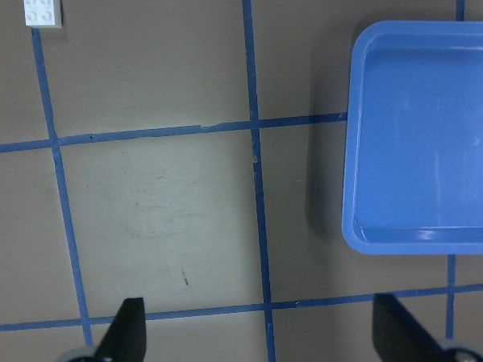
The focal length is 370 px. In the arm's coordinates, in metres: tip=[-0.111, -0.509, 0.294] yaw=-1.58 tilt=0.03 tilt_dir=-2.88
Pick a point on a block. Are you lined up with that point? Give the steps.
Block: pixel (41, 6)
Spot straight below the gripper: (236, 181)
Error right in the image ≈ -0.208 m
Error up in the image ≈ 0.200 m
Image right, in the arm's axes = (cos(yaw), sin(yaw)) = (cos(-1.58), sin(-1.58)) = (-0.009, -1.000)
Image up, in the arm's axes = (-sin(yaw), cos(yaw)) = (1.000, -0.009)
Move = error right × image right + error up × image up = -0.208 × (-0.009, -1.000) + 0.200 × (1.000, -0.009) = (0.202, 0.206) m
Target = tip + move = (-0.111, -0.509) + (0.202, 0.206) = (0.091, -0.303) m
Length of the move = √(0.202² + 0.206²) = 0.289 m
Lined up (within 0.02 m)? 0.289 ≥ 0.02, so no
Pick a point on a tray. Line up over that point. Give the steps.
Tray: pixel (414, 182)
Spot straight below the gripper: (236, 181)
Error right in the image ≈ 0.217 m
Error up in the image ≈ -0.006 m
Image right, in the arm's axes = (cos(yaw), sin(yaw)) = (cos(-1.58), sin(-1.58)) = (-0.009, -1.000)
Image up, in the arm's axes = (-sin(yaw), cos(yaw)) = (1.000, -0.009)
Move = error right × image right + error up × image up = 0.217 × (-0.009, -1.000) + (-0.006) × (1.000, -0.009) = (-0.008, -0.217) m
Target = tip + move = (-0.111, -0.509) + (-0.008, -0.217) = (-0.119, -0.726) m
Length of the move = √((-0.008)² + (-0.217)²) = 0.217 m
Lined up before the move (within 0.02 m)? 0.217 ≥ 0.02, so no
